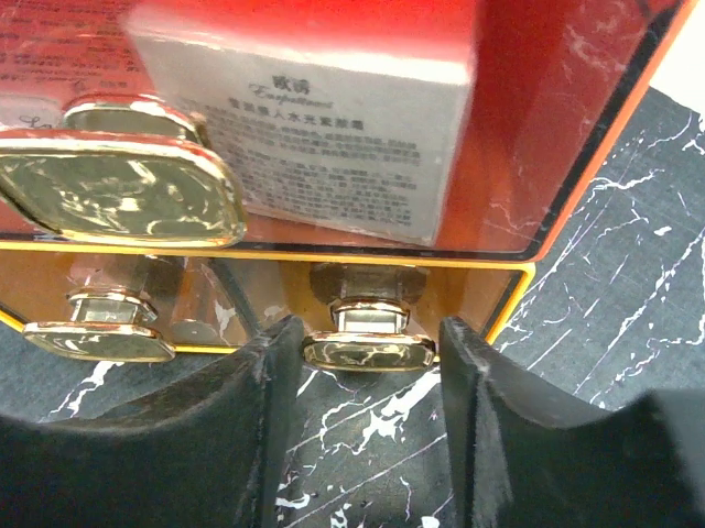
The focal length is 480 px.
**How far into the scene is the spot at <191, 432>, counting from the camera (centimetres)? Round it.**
The depth of the spot at <191, 432> is 7 cm.

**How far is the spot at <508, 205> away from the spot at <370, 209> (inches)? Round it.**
A string stretched from the spot at <508, 205> to the spot at <370, 209> would measure 1 in.

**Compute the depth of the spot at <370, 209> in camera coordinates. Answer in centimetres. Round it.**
The camera is separated from the spot at <370, 209> by 10 cm.

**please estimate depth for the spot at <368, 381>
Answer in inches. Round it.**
From the lens, the spot at <368, 381> is about 7 in away.

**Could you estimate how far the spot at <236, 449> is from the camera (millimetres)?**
In this image, the depth of the spot at <236, 449> is roughly 86 mm.

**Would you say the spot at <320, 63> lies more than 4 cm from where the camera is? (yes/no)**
yes

